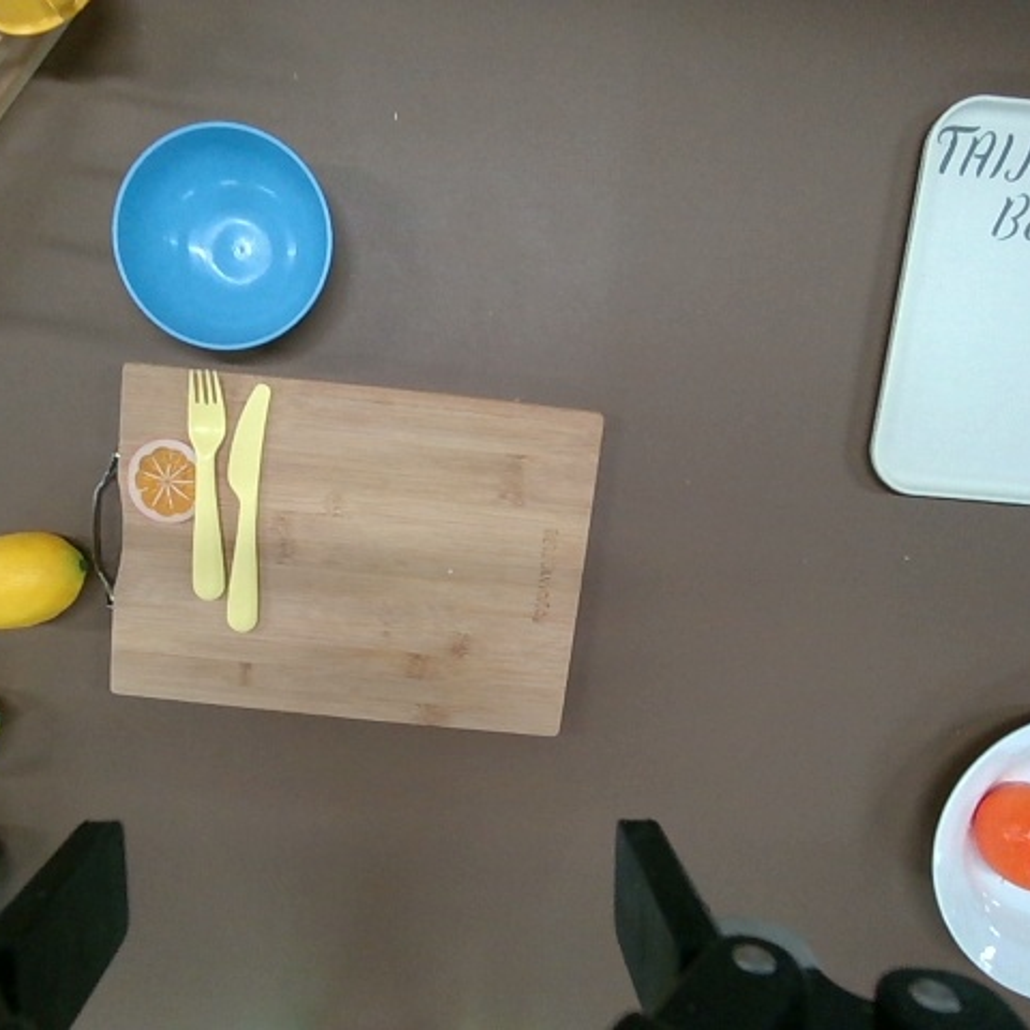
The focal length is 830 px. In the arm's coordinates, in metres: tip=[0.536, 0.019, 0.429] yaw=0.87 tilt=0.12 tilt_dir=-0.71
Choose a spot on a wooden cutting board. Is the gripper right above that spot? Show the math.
Wooden cutting board: pixel (425, 516)
Going straight down, the gripper lands at: (411, 487)
Gap right in the picture ≈ 0.010 m
Gap up in the picture ≈ -0.021 m
Picture right, in the arm's axes = (cos(yaw), sin(yaw)) = (cos(0.87), sin(0.87)) = (0.645, 0.764)
Picture up, in the arm's axes = (-sin(yaw), cos(yaw)) = (-0.764, 0.645)
Move = gap right * picture right + gap up * picture up = 0.010 * (0.645, 0.764) + (-0.021) * (-0.764, 0.645) = (0.022, -0.006) m
Goal = tip + move = (0.536, 0.019) + (0.022, -0.006) = (0.558, 0.013) m
Length of the move = sqrt(0.022^2 + (-0.006)^2) = 0.023 m
Lined up (within 0.02 m)? 0.023 >= 0.02, so no
